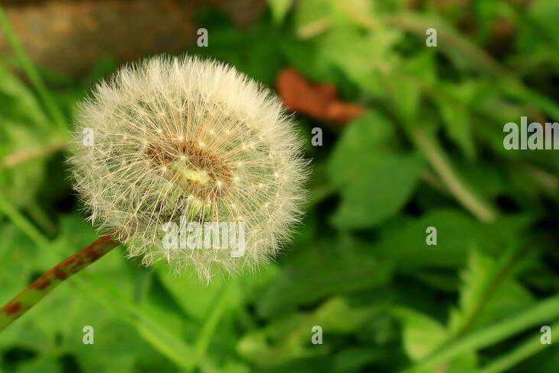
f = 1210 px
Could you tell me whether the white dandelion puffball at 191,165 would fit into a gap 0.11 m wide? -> Yes
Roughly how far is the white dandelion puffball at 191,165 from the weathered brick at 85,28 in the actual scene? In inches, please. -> 9.8 in
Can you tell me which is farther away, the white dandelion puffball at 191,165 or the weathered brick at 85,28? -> The weathered brick
